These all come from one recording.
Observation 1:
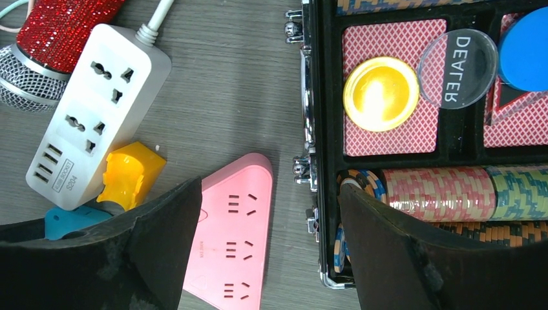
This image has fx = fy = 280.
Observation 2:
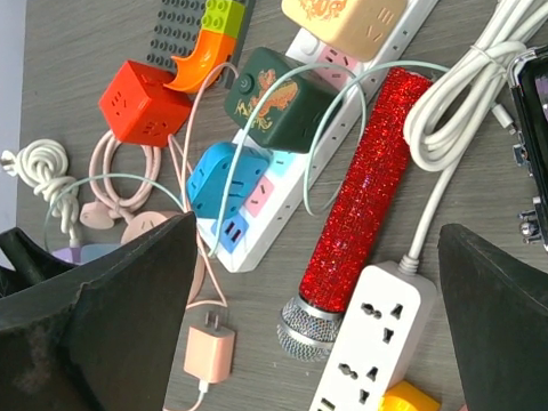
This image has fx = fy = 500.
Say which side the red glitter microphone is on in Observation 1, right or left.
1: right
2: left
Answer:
2
